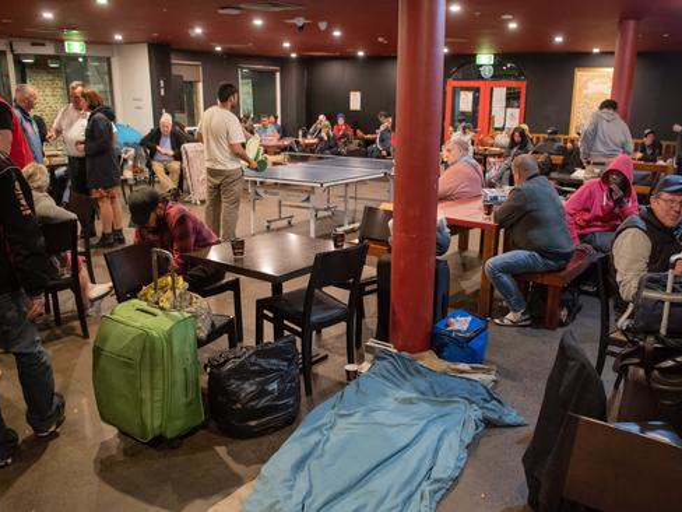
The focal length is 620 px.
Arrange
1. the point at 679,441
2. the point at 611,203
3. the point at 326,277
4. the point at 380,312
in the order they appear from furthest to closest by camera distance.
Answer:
the point at 611,203
the point at 380,312
the point at 326,277
the point at 679,441

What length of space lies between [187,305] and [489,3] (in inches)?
220

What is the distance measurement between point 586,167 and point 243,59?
11.8 metres

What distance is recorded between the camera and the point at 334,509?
248 centimetres

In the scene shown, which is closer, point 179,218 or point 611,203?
point 179,218

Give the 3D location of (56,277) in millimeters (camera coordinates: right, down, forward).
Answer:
(-1864, 142, 4198)

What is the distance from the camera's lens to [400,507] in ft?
8.22

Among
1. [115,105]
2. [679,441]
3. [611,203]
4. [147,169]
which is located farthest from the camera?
[115,105]

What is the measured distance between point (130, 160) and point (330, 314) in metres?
8.07

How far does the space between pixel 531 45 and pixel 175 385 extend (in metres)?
11.8

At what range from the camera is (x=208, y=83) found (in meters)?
16.2

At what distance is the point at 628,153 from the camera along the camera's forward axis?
7.35m

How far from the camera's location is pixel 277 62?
1785 centimetres

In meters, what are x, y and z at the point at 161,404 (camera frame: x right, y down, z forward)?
(-0.81, 0.67, 2.86)

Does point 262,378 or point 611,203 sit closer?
point 262,378

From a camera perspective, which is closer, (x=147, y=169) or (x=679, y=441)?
(x=679, y=441)

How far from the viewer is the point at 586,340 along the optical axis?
4.37 m

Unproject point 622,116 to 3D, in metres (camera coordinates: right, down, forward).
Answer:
(3.68, -1.82, 7.94)

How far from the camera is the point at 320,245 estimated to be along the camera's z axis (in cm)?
398

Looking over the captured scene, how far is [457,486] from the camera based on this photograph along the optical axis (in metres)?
2.73

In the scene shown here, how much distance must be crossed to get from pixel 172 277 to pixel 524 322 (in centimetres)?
278

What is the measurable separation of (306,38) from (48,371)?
10.3 m

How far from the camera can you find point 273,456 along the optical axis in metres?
2.86
